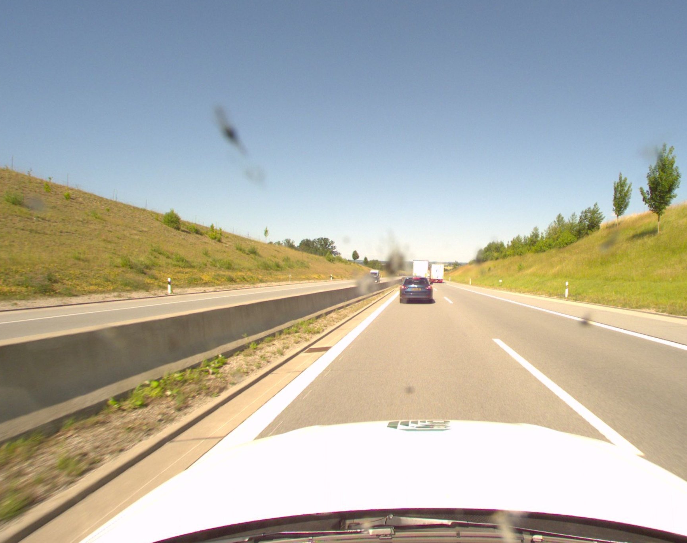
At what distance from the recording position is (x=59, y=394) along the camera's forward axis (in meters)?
4.24

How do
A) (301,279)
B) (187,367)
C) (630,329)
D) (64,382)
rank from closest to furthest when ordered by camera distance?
1. (64,382)
2. (187,367)
3. (630,329)
4. (301,279)

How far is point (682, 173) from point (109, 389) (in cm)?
3811

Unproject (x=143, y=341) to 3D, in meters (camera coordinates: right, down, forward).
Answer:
(-2.47, 0.89, 5.47)

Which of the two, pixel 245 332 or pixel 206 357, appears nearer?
pixel 206 357

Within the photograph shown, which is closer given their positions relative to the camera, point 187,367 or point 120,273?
point 187,367

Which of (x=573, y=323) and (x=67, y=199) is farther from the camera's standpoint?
(x=67, y=199)

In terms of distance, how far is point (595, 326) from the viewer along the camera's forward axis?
32.7 feet

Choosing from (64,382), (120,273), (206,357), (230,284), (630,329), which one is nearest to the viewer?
(64,382)

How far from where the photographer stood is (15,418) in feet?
12.5

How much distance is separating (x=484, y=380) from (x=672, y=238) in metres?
29.0

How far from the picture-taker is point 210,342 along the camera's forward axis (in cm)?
688

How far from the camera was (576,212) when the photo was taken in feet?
171

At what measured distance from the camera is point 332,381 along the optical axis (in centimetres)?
578

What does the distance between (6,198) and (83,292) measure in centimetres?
1518

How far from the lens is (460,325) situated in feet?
36.9

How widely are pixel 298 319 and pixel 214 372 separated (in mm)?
5048

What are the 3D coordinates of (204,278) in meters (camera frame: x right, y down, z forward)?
(-12.02, 0.65, 37.57)

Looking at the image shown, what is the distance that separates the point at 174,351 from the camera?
598 cm

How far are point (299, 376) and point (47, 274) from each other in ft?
74.2

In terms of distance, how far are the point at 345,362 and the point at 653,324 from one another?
9631 millimetres

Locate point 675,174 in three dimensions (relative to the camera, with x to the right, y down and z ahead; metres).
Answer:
(26.49, -7.69, 26.42)

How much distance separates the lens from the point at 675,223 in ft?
91.8
